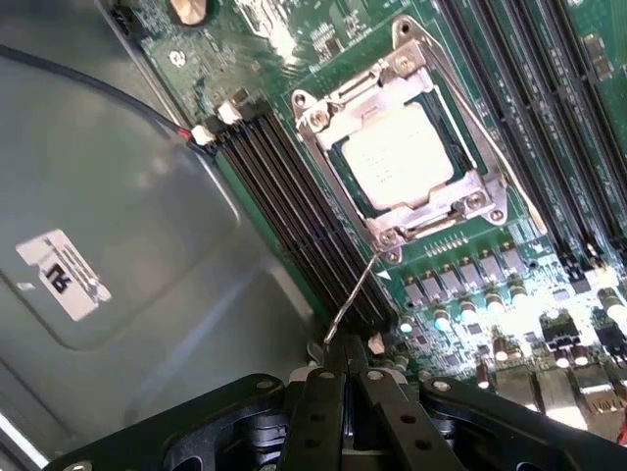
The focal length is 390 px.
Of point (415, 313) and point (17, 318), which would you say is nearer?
point (17, 318)

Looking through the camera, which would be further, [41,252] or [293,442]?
[41,252]

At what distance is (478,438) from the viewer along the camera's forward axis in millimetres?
92

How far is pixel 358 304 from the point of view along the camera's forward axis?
0.231m

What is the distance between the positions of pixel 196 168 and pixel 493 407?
0.587 ft

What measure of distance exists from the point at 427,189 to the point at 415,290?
5.8cm

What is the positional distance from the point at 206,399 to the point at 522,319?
0.579ft

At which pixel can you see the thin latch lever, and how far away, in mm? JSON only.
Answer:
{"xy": [355, 291], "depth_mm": 223}

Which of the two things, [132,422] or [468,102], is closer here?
[132,422]

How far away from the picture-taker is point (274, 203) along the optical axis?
217 millimetres

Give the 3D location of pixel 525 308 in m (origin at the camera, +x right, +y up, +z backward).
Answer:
(0.111, -0.036, -0.200)

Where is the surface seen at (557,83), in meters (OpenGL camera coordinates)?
(0.098, 0.063, -0.153)

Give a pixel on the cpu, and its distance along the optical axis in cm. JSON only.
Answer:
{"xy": [401, 158], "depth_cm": 17.9}

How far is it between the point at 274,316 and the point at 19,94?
0.501ft

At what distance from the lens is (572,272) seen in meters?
0.172

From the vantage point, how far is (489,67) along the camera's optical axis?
158mm

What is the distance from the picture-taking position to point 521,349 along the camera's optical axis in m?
0.213

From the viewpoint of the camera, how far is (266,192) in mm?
216

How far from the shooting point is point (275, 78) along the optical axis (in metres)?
0.190
